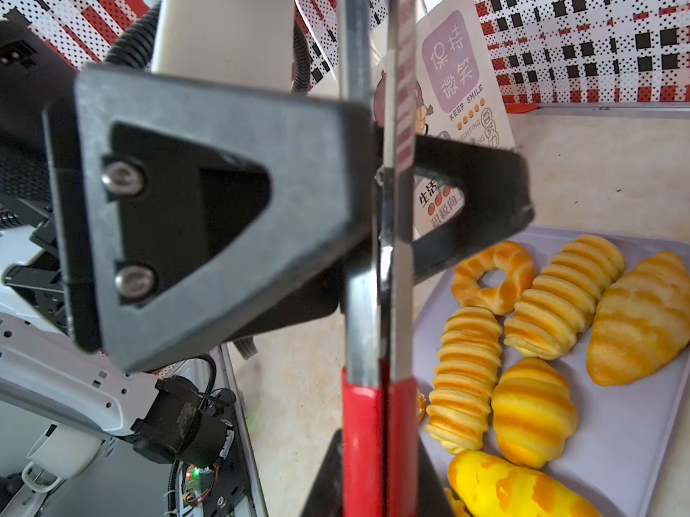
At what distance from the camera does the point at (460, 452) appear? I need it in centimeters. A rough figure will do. approx. 31 cm
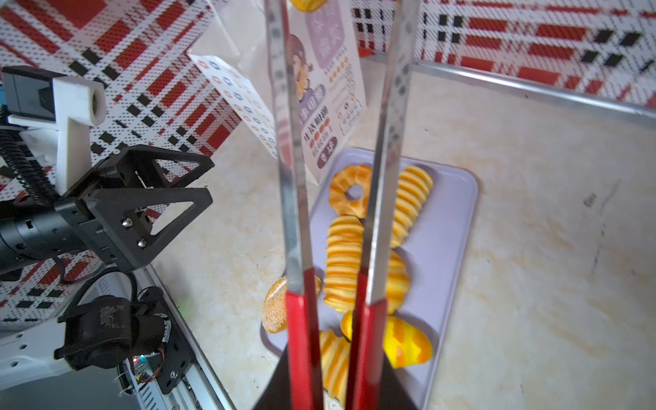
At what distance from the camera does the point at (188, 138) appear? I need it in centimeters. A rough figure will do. approx. 64 cm
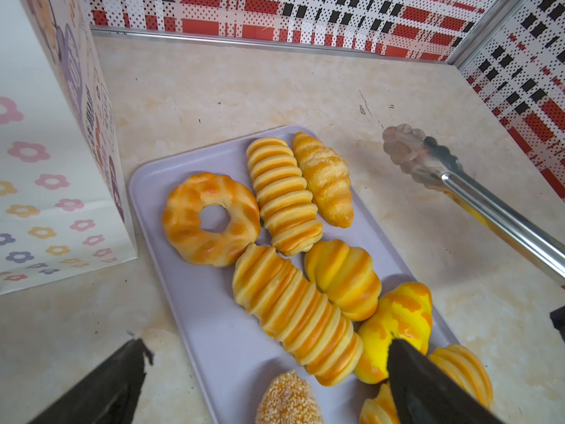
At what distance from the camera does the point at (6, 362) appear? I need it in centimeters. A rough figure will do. approx. 19 cm
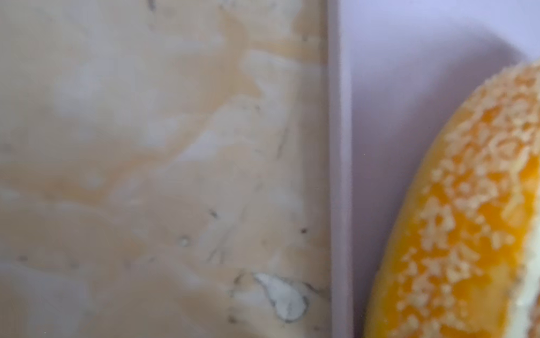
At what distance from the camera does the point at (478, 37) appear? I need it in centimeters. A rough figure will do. approx. 10 cm
